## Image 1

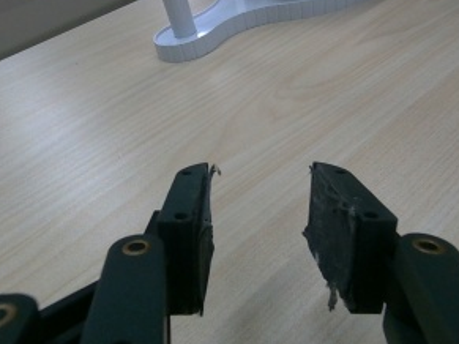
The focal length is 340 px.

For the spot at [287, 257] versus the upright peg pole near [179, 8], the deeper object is the upright peg pole near [179, 8].
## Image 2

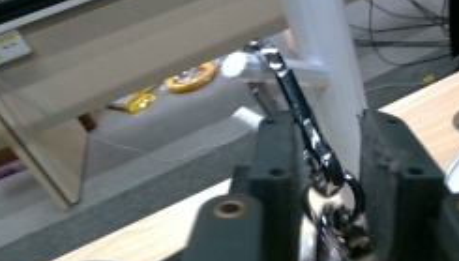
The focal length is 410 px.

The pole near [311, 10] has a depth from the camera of 126 millimetres.
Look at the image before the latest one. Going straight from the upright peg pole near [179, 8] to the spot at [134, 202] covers 178 millimetres.
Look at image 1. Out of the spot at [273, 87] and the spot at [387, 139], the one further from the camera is the spot at [273, 87].
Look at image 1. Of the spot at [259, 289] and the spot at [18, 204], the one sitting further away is the spot at [18, 204].
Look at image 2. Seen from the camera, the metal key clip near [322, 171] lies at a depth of 92 millimetres.
